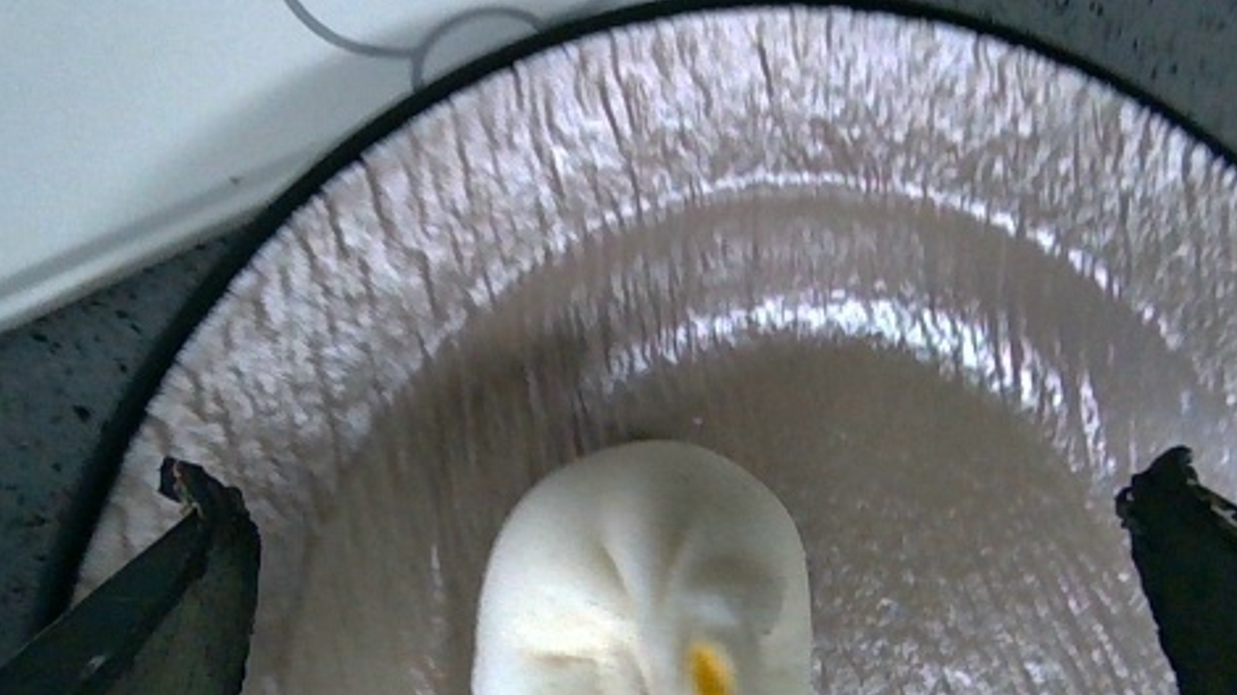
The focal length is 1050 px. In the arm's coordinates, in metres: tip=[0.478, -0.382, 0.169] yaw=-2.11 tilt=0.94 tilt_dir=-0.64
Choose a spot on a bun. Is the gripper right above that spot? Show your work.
Bun: at (643, 664)
Where the gripper would land: (607, 573)
Error right in the image ≈ 0.005 m
Error up in the image ≈ -0.011 m
Image right, in the arm's axes = (cos(yaw), sin(yaw)) = (cos(-2.11), sin(-2.11)) = (-0.513, -0.858)
Image up, in the arm's axes = (-sin(yaw), cos(yaw)) = (0.858, -0.513)
Move = error right × image right + error up × image up = 0.005 × (-0.513, -0.858) + (-0.011) × (0.858, -0.513) = (-0.012, 0.001) m
New position = tip + move = (0.478, -0.382) + (-0.012, 0.001) = (0.466, -0.381) m
Distance to move = √((-0.012)² + 0.001²) = 0.012 m
Lined up (within 0.02 m)? 0.012 < 0.02, so yes
